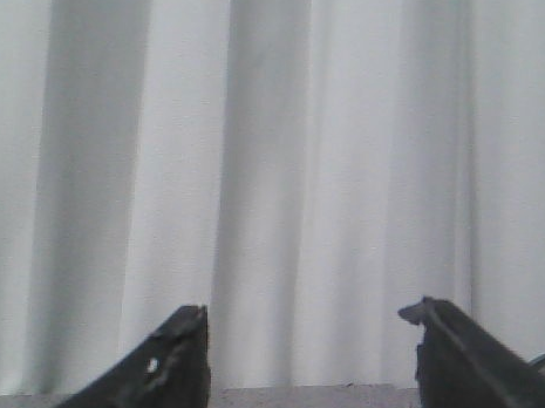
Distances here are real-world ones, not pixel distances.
* **Distance (the point at 332,332, the point at 61,255):** 12.0 inches
* **measured depth of the point at 238,278:** 25.8 inches
* **the point at 29,168 z distance from camera:** 24.4 inches
